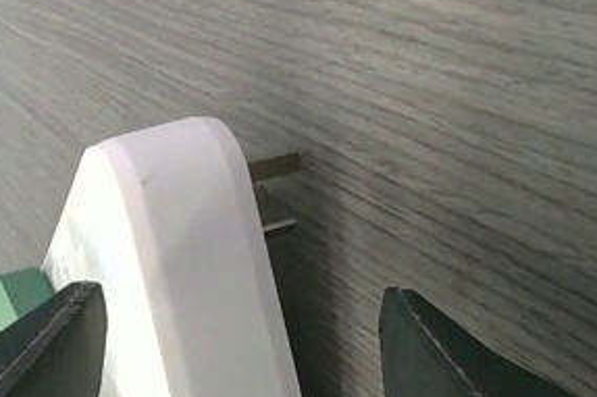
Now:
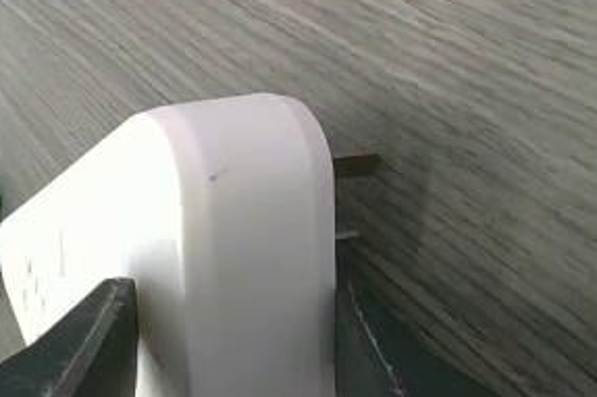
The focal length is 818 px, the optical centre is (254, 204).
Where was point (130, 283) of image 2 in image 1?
moved
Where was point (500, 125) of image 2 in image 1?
out of view
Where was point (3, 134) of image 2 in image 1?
[29, 142]
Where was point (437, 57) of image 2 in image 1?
out of view
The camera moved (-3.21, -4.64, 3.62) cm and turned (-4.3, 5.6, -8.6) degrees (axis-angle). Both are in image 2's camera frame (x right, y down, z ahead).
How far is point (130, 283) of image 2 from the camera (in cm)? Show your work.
In image 1: it moved, so can't triangulate
Depth by eye: about 13.9 cm
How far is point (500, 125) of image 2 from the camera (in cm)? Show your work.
In image 1: out of view, so can't triangulate
Depth by eye: about 13.9 cm
